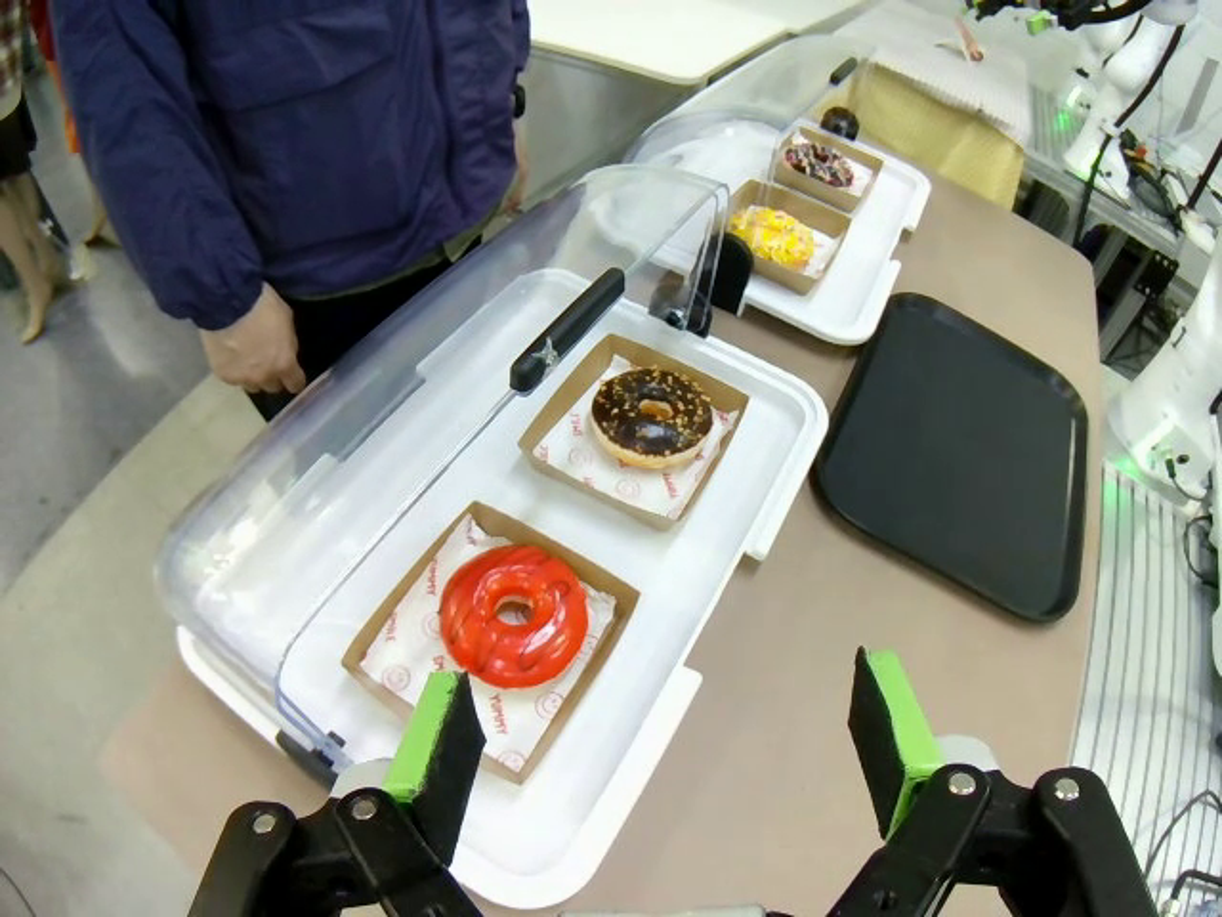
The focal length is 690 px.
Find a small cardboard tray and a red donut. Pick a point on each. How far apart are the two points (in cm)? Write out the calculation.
Small cardboard tray: at (728, 400), depth ~ 55.6 cm
Red donut: at (506, 654), depth ~ 38.4 cm
Gap in the image plane ~ 22.4 cm
Depth gap = 55.6 - 38.4 = 17.2 cm
Total distance = sqrt(gap in the image plane**2 + depth gap**2) = sqrt(22.4**2 + 17.2**2) = 28.2 cm
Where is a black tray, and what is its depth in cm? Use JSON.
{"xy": [951, 459], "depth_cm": 57.2}
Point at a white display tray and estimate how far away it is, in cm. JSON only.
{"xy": [842, 310], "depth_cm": 66.2}
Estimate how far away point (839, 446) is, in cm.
56.4
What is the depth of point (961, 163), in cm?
102.7
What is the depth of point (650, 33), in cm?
113.9
